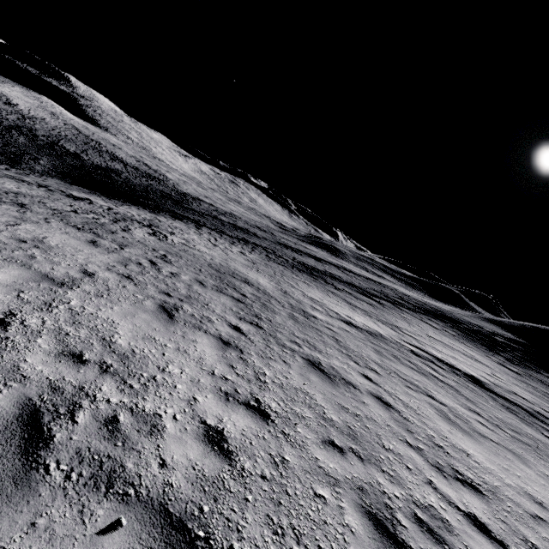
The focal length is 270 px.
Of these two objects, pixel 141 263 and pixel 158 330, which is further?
pixel 141 263

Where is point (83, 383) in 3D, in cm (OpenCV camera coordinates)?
(-246, 141, 353)

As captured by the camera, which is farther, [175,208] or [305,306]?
[175,208]

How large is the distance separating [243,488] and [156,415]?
138 centimetres

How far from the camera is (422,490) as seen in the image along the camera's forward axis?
4.26 metres

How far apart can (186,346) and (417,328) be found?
74.0 feet

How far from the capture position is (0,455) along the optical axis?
2.39 metres

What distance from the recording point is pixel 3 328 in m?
3.92

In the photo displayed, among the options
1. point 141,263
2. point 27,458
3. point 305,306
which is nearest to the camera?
point 27,458

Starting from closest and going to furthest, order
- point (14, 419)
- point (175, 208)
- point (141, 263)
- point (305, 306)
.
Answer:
point (14, 419) → point (141, 263) → point (305, 306) → point (175, 208)

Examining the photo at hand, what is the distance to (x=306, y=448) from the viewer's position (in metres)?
4.09

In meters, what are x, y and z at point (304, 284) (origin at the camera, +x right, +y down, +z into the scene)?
(2.63, 0.85, 23.69)

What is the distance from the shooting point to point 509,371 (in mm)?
21375

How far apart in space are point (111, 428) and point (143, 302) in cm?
410

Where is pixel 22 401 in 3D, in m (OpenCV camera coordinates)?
(-2.72, 1.37, 2.96)

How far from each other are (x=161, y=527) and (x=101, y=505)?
0.55 metres

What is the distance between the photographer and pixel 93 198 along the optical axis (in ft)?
105

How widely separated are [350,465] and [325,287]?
22.4 m

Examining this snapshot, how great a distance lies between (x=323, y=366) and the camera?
751 cm

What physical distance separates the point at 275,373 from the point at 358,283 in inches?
1318

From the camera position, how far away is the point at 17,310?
4.47 metres

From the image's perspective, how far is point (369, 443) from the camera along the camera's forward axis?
4867 millimetres

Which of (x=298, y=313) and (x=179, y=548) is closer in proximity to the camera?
(x=179, y=548)
